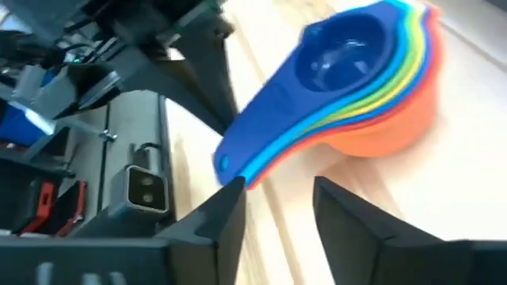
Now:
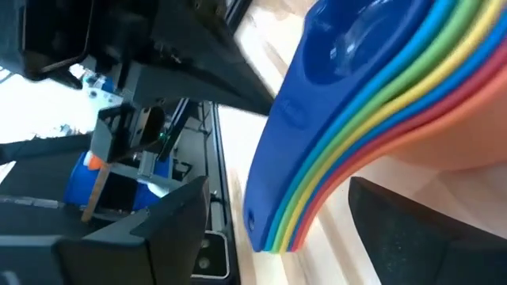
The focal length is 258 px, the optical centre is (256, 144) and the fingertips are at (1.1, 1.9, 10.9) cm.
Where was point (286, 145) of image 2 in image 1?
[272, 120]
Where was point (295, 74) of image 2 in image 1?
[286, 71]
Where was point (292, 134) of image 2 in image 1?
[278, 115]
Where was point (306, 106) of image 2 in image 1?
[293, 98]
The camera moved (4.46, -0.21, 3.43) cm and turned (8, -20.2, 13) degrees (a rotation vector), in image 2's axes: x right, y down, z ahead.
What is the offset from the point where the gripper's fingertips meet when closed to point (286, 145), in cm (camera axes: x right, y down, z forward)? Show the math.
Same point in image 1: (272, 120)
Lens distortion: small
With the camera's turn undone = (272, 120) rotated by (-8, 20.2, -13) degrees = (366, 141)
Disparity in x = 366 - 286 = 80 px
Pixels from centre = 366 - 256 = 110 px
Depth = (focal length × move right - pixels from centre × move ahead) / disparity = (258 × 4.46 - 110 × 3.43) / 80 = (1150.68 - 377.3) / 80 = 773.38 / 80 = 9.7 cm
Right of the camera = (x - centre x) × depth / focal length = (286 - 256) × 9.7 / 258 = 1.1 cm
Down from the camera = (y - centre y) × depth / focal length = (145 - 144) × 9.7 / 258 = 0.0 cm
Offset = (right, down, depth) - fingertips = (1.1, 0.0, 9.7) - (1.1, 1.9, 10.9) = (0.0, -1.9, -1.2) cm
Is that point where the fingertips would close? no
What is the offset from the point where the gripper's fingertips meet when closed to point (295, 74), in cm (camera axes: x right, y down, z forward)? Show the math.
Same point in image 1: (286, 71)
Lens distortion: small
With the camera's turn undone = (286, 71) rotated by (-8, 20.2, -13) degrees = (368, 88)
Disparity in x = 368 - 295 = 73 px
Pixels from centre = 368 - 256 = 112 px
Depth = (focal length × move right - pixels from centre × move ahead) / disparity = (258 × 4.46 - 112 × 3.43) / 73 = (1150.68 - 384.16) / 73 = 766.52 / 73 = 10.5 cm
Right of the camera = (x - centre x) × depth / focal length = (295 - 256) × 10.5 / 258 = 1.6 cm
Down from the camera = (y - centre y) × depth / focal length = (74 - 144) × 10.5 / 258 = -2.8 cm
Offset = (right, down, depth) - fingertips = (1.6, -2.8, 10.5) - (1.1, 1.9, 10.9) = (0.5, -4.7, -0.4) cm
Is that point where the fingertips would close? no
